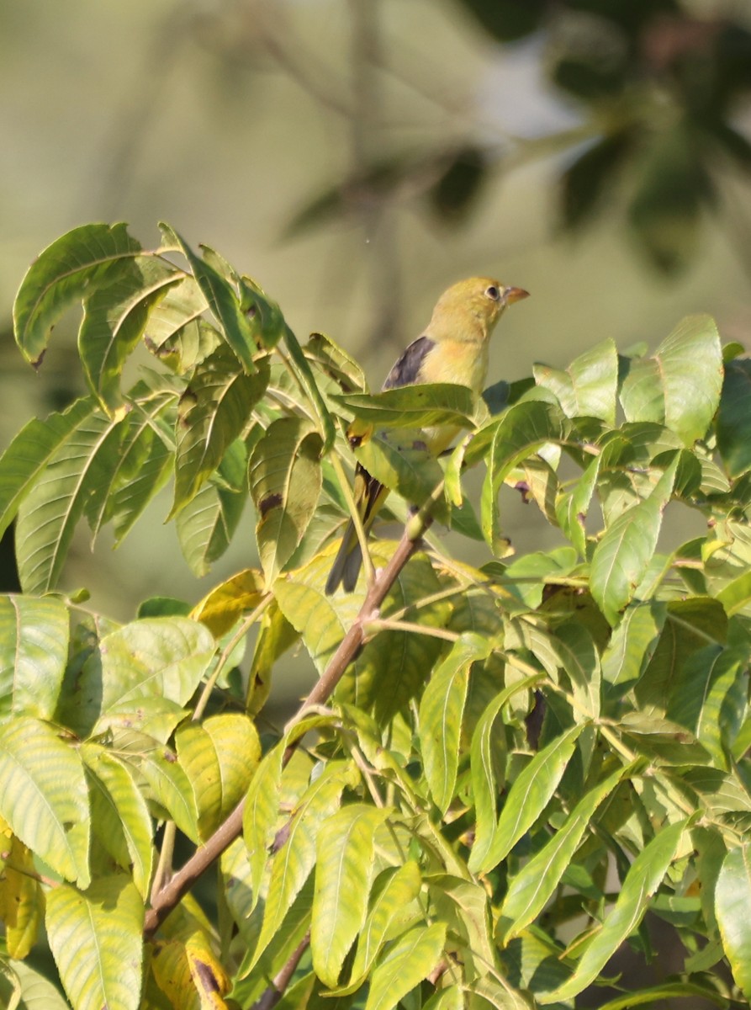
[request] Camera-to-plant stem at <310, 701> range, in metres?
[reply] 0.726 meters
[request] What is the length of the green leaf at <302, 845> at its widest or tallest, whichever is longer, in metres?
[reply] 0.095 meters
